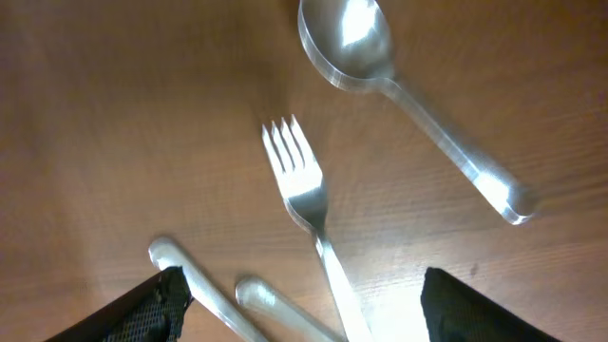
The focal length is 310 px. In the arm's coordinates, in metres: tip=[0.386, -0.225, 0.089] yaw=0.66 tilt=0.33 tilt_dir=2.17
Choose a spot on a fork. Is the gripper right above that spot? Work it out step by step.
Fork: at (298, 175)
Going straight down, the gripper lands at: (298, 210)
Error right in the image ≈ 0.000 m
Error up in the image ≈ 0.021 m
Image right, in the arm's axes = (cos(yaw), sin(yaw)) = (cos(0.66), sin(0.66)) = (0.790, 0.613)
Image up, in the arm's axes = (-sin(yaw), cos(yaw)) = (-0.613, 0.790)
Move = error right · image right + error up · image up = 0.000 · (0.790, 0.613) + 0.021 · (-0.613, 0.790) = (-0.013, 0.017) m
Target = tip + move = (0.386, -0.225) + (-0.013, 0.017) = (0.373, -0.208) m
Distance to move = √((-0.013)² + 0.017²) = 0.021 m
Lined up (within 0.02 m)? 0.021 ≥ 0.02, so no
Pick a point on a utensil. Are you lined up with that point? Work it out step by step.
Utensil: at (343, 27)
Going straight down, the gripper lands at: (298, 210)
Error right in the image ≈ 0.025 m
Error up in the image ≈ 0.109 m
Image right, in the arm's axes = (cos(yaw), sin(yaw)) = (cos(0.66), sin(0.66)) = (0.790, 0.613)
Image up, in the arm's axes = (-sin(yaw), cos(yaw)) = (-0.613, 0.790)
Move = error right · image right + error up · image up = 0.025 · (0.790, 0.613) + 0.109 · (-0.613, 0.790) = (-0.047, 0.101) m
Target = tip + move = (0.386, -0.225) + (-0.047, 0.101) = (0.339, -0.124) m
Distance to move = √((-0.047)² + 0.101²) = 0.111 m
Lined up (within 0.02 m)? 0.111 ≥ 0.02, so no
